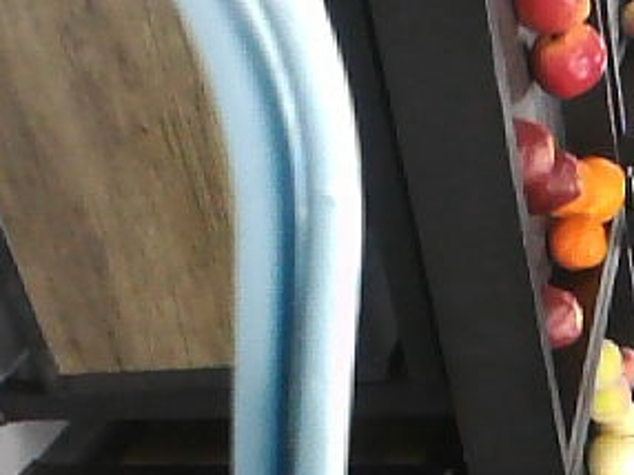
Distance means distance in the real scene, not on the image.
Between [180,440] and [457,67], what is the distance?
0.723 metres

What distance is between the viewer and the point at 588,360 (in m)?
1.305

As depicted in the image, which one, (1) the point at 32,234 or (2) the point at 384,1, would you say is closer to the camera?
(2) the point at 384,1

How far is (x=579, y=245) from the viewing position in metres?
1.401

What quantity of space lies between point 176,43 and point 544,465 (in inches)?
22.27

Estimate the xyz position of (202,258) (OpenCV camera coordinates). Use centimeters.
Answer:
(-12.9, 2.4, 122.8)

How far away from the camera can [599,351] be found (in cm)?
141.6

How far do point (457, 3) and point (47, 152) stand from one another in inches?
20.77

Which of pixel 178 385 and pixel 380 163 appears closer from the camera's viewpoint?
pixel 380 163

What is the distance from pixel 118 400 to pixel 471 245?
0.553 metres

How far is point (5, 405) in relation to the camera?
141.1 centimetres

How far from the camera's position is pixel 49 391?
1.428m

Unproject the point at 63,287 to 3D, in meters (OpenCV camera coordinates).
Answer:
(-0.308, 0.061, 1.316)

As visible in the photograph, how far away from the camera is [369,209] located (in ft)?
3.648

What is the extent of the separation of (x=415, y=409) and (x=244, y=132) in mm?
1136

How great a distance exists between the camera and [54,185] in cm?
125.6

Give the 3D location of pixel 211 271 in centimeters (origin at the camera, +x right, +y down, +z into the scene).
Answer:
(-11.9, 3.9, 123.1)

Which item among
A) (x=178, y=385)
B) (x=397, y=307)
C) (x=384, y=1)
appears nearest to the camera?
(x=384, y=1)

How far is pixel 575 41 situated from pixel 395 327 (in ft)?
1.483

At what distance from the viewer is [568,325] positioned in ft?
3.972

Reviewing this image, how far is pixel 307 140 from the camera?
0.087 m

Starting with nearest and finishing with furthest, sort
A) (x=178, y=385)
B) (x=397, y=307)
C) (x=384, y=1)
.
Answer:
(x=384, y=1) → (x=397, y=307) → (x=178, y=385)

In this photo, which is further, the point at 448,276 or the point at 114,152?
the point at 114,152
